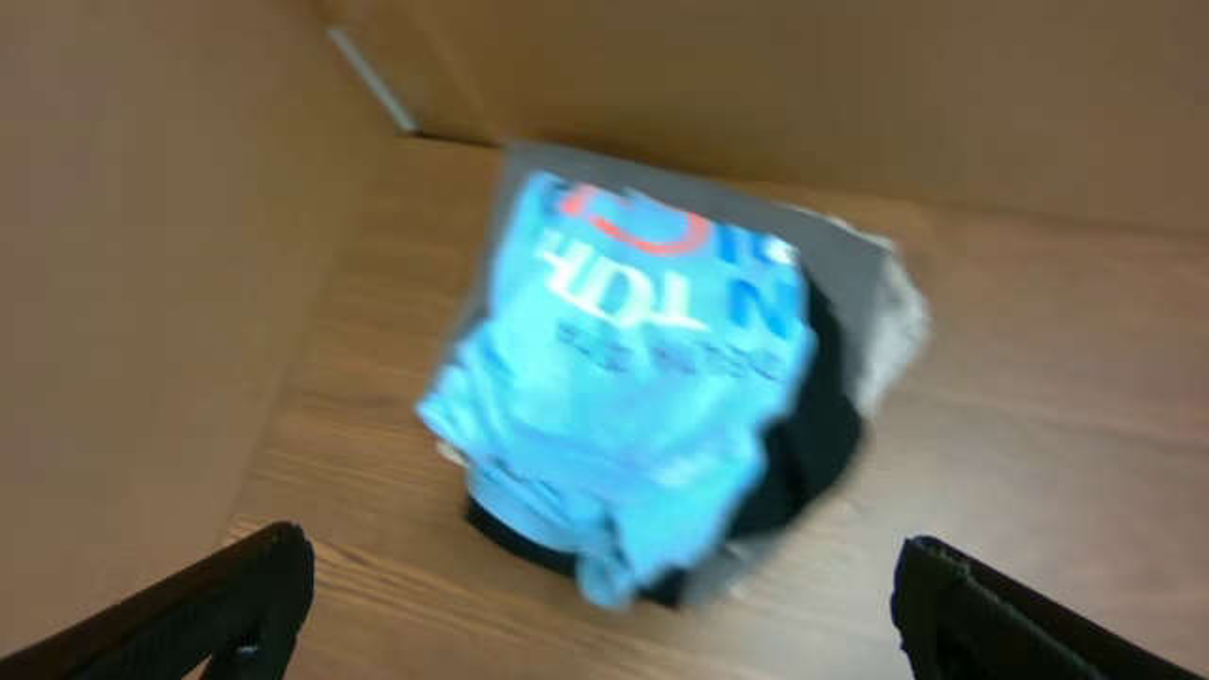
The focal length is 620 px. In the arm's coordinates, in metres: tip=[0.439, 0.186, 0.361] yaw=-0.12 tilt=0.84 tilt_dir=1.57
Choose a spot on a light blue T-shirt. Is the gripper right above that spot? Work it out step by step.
Light blue T-shirt: pixel (618, 378)
Spot straight below the gripper: (669, 578)
Offset right in the picture ≈ -0.022 m
Offset up in the picture ≈ 0.102 m
Picture right, in the arm's axes = (cos(yaw), sin(yaw)) = (cos(-0.12), sin(-0.12)) = (0.993, -0.120)
Picture up, in the arm's axes = (-sin(yaw), cos(yaw)) = (0.120, 0.993)
Move = offset right × picture right + offset up × picture up = -0.022 × (0.993, -0.120) + 0.102 × (0.120, 0.993) = (-0.010, 0.104) m
Target = tip + move = (0.439, 0.186) + (-0.010, 0.104) = (0.429, 0.290) m
Distance to move = √((-0.010)² + 0.104²) = 0.104 m
Lined up (within 0.02 m)? 0.104 ≥ 0.02, so no
